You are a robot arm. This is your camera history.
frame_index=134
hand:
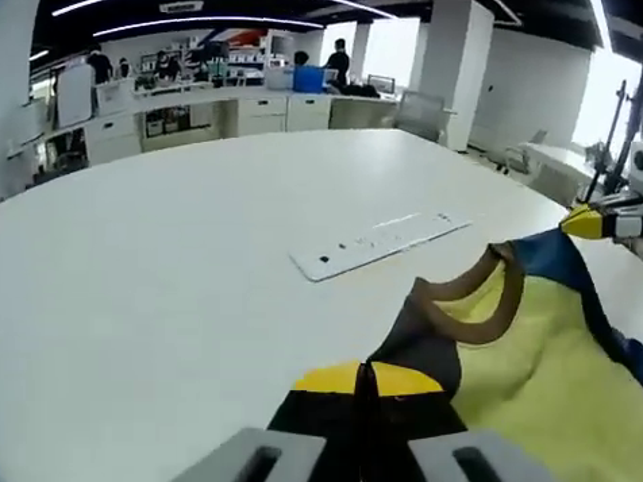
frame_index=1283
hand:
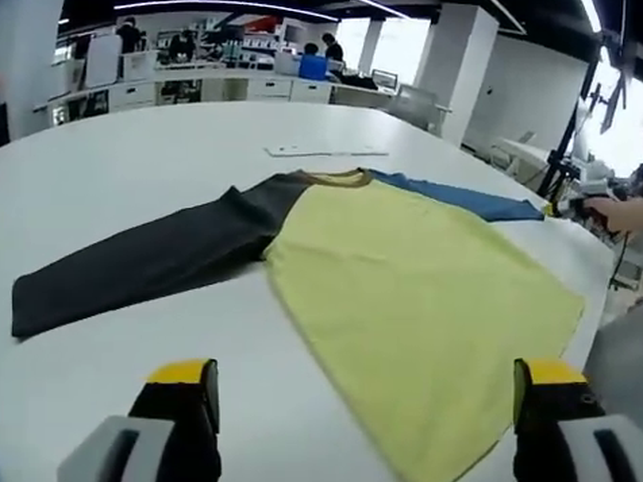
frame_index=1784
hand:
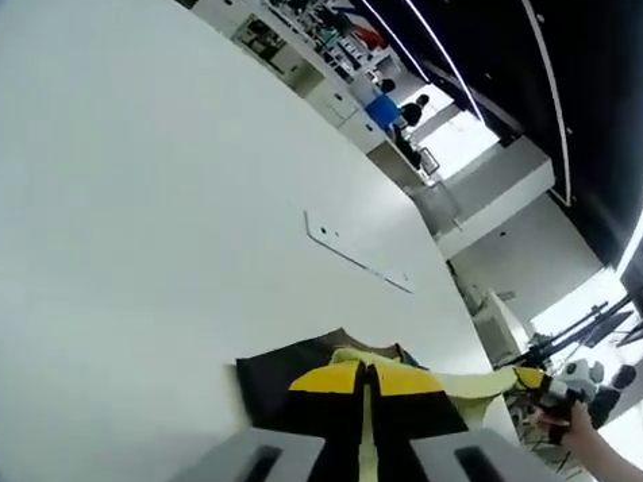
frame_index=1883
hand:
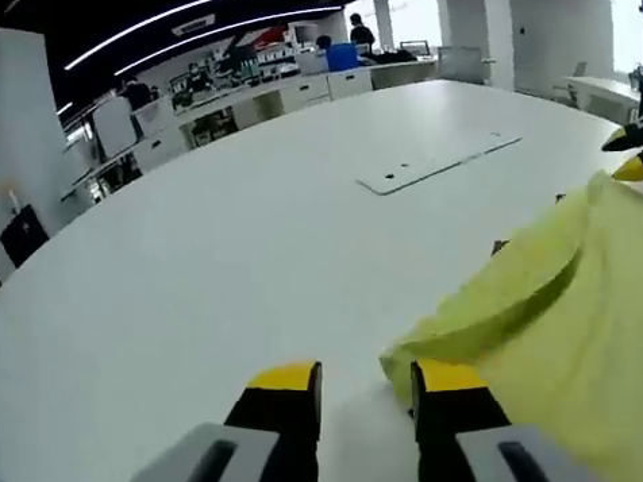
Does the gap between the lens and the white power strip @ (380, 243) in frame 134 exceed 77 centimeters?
No
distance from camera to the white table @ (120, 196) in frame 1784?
18.8 centimeters
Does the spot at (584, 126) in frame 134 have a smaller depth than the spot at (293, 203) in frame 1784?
No
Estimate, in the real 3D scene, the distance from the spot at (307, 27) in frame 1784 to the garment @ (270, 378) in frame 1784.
625.0 centimeters
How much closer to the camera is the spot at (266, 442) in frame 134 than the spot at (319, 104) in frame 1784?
202.9 centimeters
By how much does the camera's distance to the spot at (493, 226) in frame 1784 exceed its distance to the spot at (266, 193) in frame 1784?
385.1 centimeters
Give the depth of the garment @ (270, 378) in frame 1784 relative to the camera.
19.8 centimeters
